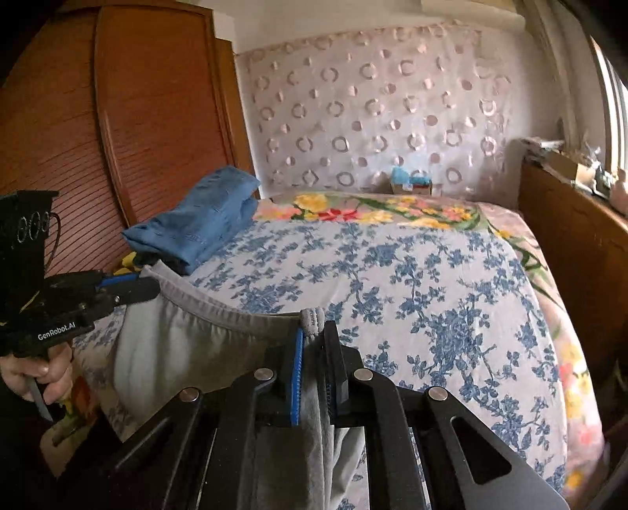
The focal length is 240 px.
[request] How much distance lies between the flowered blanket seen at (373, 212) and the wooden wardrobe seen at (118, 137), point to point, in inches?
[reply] 46
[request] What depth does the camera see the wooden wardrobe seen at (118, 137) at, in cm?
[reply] 63
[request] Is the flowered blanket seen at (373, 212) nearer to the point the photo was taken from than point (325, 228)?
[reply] No.
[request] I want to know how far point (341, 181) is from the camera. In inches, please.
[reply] 77
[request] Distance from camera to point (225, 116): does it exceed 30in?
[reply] Yes.
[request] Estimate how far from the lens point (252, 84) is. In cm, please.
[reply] 165
